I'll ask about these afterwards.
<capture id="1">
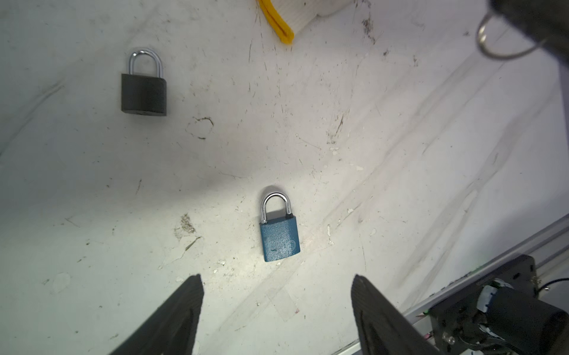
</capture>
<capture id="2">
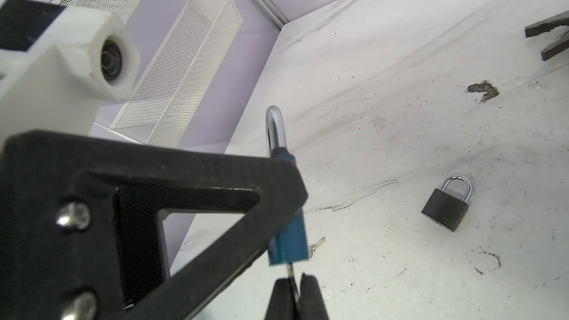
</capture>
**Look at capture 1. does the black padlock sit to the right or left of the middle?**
Left.

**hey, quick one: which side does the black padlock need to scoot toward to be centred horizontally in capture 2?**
Left.

